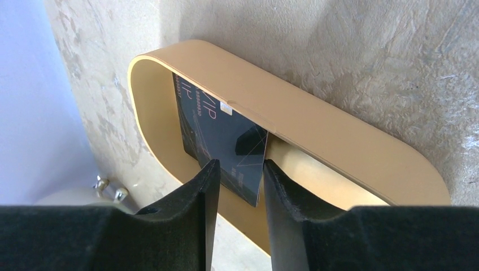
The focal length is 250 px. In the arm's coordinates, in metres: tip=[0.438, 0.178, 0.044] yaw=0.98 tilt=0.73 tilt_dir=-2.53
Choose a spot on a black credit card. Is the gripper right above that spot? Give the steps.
Black credit card: pixel (223, 138)
Where the gripper would land: (247, 159)
Offset right in the image ≈ -0.018 m
Offset up in the image ≈ 0.010 m
Image right, in the arm's axes = (cos(yaw), sin(yaw)) = (cos(0.98), sin(0.98)) = (0.557, 0.830)
Image up, in the arm's axes = (-sin(yaw), cos(yaw)) = (-0.830, 0.557)
Move = offset right × image right + offset up × image up = -0.018 × (0.557, 0.830) + 0.010 × (-0.830, 0.557) = (-0.018, -0.009) m
New position = tip + move = (0.438, 0.178) + (-0.018, -0.009) = (0.420, 0.169) m
Length of the move = √((-0.018)² + (-0.009)²) = 0.02012 m
Lined up (within 0.02 m)? 0.02012 ≥ 0.02, so no
